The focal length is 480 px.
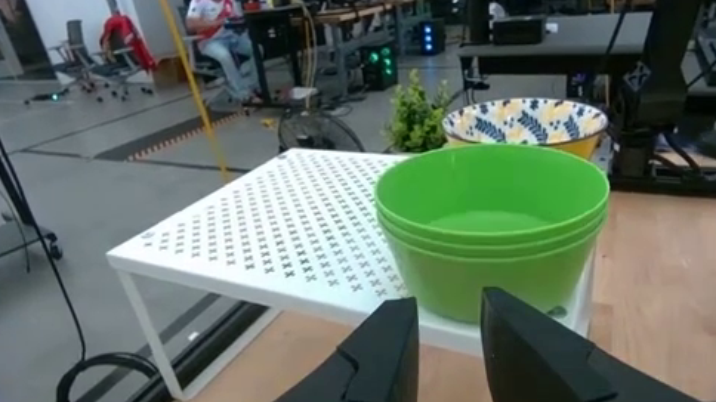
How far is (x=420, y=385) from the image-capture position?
1.346 feet

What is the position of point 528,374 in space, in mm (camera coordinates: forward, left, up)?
(72, -27, -27)

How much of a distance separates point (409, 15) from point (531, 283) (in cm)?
566.6

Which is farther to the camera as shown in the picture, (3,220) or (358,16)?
(358,16)

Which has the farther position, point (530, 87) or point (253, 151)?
point (253, 151)

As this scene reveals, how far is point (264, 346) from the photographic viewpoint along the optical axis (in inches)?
19.26

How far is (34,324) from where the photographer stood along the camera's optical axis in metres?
2.096

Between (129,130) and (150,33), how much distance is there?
1.652 metres

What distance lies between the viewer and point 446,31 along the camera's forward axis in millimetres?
5573

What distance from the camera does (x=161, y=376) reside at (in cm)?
43.7

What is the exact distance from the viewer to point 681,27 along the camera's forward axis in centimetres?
55.8

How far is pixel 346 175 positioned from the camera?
45.3 centimetres

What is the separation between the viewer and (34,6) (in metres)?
5.372

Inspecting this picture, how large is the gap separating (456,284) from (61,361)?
2062 mm

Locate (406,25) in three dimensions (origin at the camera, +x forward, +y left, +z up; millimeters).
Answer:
(5394, -547, 1956)

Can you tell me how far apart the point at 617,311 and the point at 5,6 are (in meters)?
6.560

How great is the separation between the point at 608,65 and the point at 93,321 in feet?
6.900

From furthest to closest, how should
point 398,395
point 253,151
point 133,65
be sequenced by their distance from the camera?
1. point 133,65
2. point 253,151
3. point 398,395

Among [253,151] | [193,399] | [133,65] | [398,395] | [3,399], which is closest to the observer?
[398,395]

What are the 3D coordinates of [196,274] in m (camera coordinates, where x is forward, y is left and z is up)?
(0.324, 0.106, -0.049)

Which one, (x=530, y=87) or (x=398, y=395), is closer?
(x=398, y=395)

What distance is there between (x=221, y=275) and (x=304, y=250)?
0.056m

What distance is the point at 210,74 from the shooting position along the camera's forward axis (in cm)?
511.3
